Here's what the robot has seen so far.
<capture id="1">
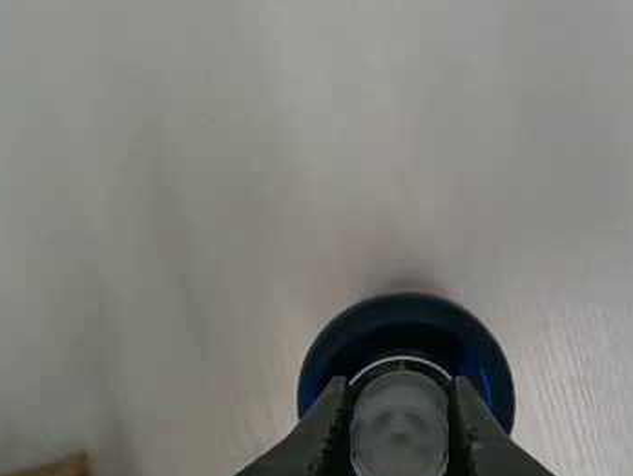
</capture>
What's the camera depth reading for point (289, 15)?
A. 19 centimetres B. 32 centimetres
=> B
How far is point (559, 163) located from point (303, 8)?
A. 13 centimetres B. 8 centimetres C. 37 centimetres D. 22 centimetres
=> A
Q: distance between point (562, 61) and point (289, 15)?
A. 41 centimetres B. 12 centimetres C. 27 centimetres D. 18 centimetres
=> B
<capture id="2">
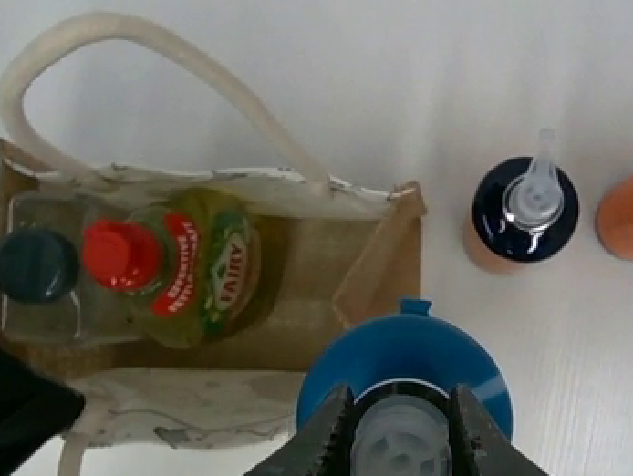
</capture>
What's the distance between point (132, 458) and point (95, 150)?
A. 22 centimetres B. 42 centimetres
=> A
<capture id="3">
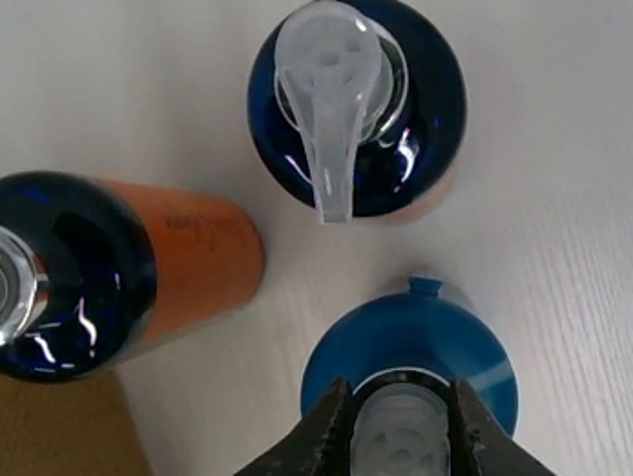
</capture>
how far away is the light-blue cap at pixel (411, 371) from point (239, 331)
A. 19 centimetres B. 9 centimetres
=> A
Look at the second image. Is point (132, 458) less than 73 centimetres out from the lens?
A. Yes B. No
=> A
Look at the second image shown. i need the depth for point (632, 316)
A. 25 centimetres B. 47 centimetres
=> B
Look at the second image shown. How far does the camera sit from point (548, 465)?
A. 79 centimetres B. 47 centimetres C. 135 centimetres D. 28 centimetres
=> B
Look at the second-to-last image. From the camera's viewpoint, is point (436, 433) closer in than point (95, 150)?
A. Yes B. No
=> A
